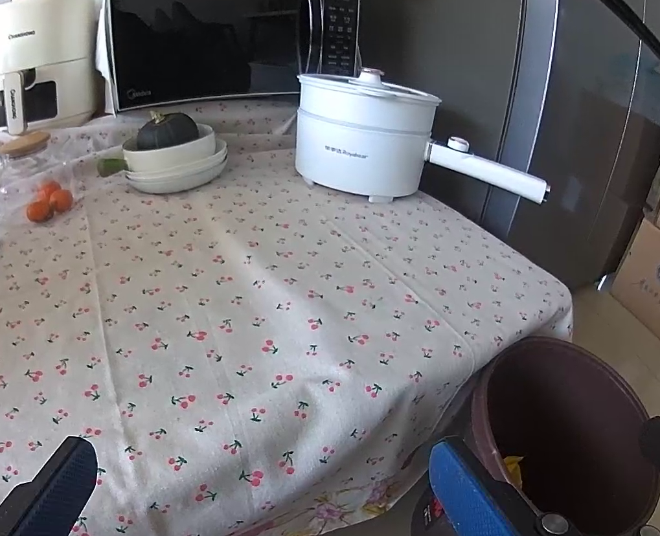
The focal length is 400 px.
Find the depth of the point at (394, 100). 539mm
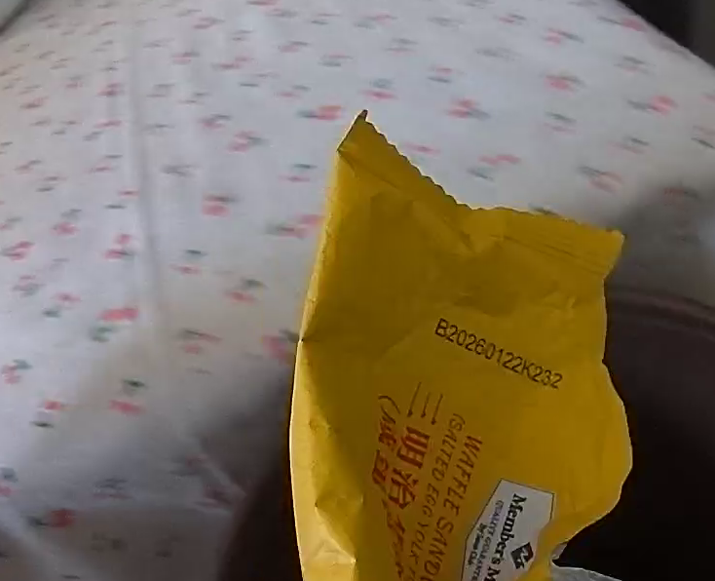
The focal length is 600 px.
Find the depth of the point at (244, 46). 379mm
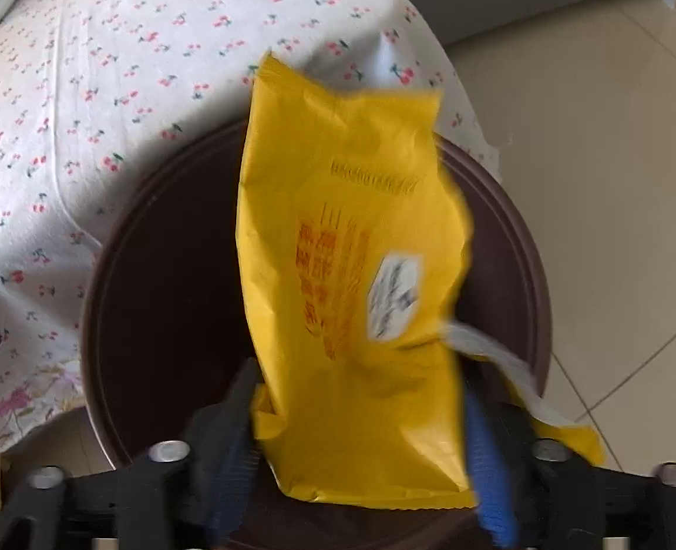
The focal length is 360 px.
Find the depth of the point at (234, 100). 214mm
